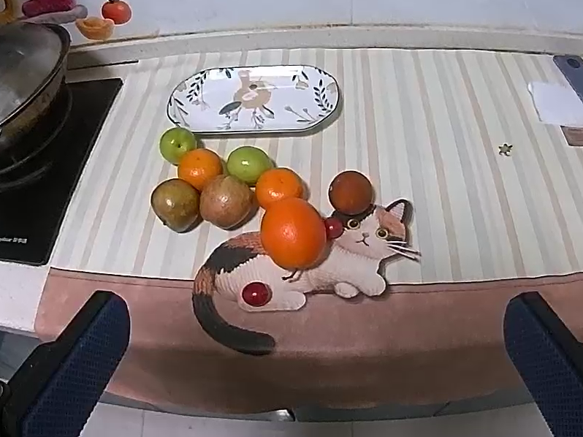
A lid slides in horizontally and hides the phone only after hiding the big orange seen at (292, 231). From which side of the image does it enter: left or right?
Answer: left
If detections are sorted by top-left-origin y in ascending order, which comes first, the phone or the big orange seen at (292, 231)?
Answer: the phone
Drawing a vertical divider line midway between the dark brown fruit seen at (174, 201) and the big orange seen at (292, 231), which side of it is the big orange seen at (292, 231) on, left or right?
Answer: right
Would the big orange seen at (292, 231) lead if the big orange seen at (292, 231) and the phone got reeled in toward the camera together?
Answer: yes
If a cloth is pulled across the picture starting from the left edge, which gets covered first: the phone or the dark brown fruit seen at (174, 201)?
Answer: the dark brown fruit
